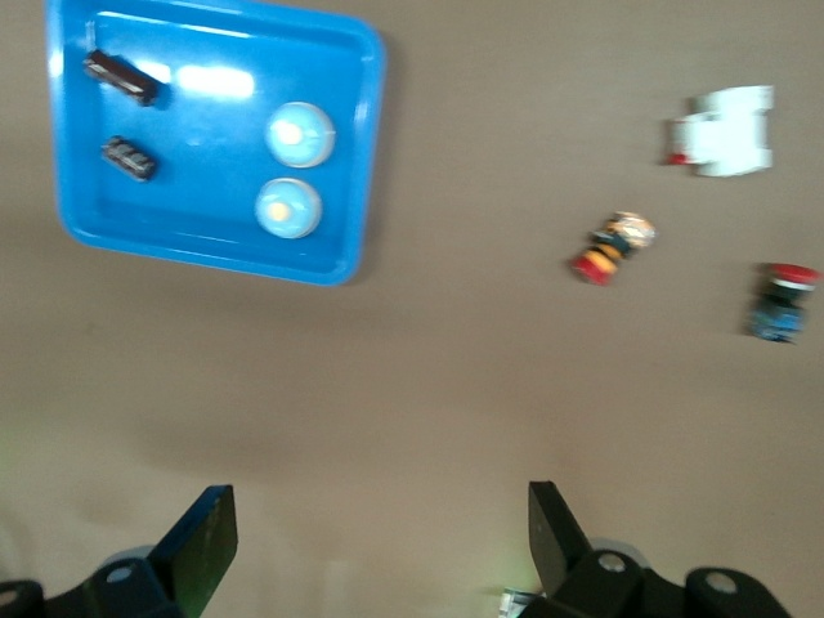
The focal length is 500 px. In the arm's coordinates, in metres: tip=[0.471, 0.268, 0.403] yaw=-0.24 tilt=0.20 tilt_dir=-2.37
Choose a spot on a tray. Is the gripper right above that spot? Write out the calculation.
Tray: pixel (349, 265)
Where the gripper would land: (440, 261)
Offset right in the image: about -0.096 m
Offset up in the image: about 0.000 m
Image right, in the arm's axes = (cos(yaw), sin(yaw)) = (cos(-0.24), sin(-0.24)) = (0.971, -0.238)
Image up, in the arm's axes = (-sin(yaw), cos(yaw)) = (0.238, 0.971)
Move = offset right * image right + offset up * image up = -0.096 * (0.971, -0.238) + 0.000 * (0.238, 0.971) = (-0.093, 0.023) m
Target = tip + move = (0.471, 0.268) + (-0.093, 0.023) = (0.378, 0.291) m
Distance to move = sqrt((-0.093)^2 + 0.023^2) = 0.096 m
Lined up (within 0.02 m)? 0.096 >= 0.02, so no
